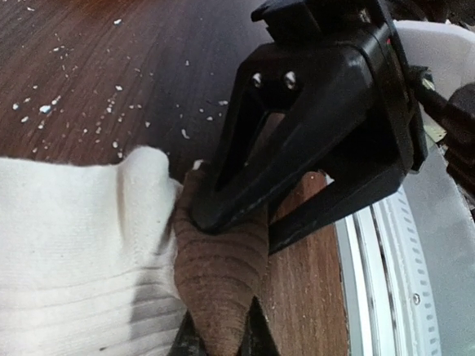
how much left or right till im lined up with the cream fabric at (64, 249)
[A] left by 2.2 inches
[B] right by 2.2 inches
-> A
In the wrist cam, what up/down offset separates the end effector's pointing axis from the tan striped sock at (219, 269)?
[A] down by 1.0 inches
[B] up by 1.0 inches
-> B
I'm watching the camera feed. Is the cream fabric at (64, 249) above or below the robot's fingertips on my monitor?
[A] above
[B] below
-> A
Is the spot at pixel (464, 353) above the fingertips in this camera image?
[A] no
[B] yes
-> A
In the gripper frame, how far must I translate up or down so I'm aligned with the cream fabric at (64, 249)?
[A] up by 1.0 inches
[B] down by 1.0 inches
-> A
